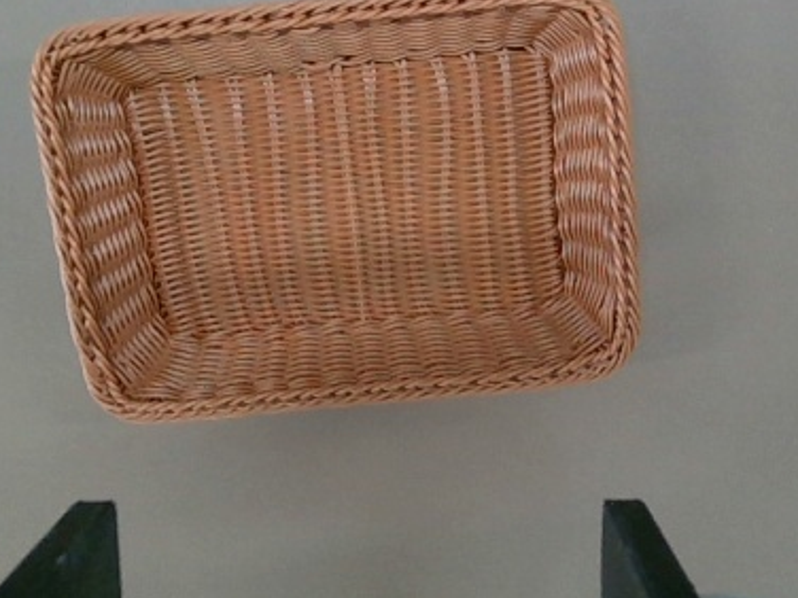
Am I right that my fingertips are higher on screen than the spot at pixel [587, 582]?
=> yes
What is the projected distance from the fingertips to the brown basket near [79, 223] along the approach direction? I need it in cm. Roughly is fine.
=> approximately 32 cm
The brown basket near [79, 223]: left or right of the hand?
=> left
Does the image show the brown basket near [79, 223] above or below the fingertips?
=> above
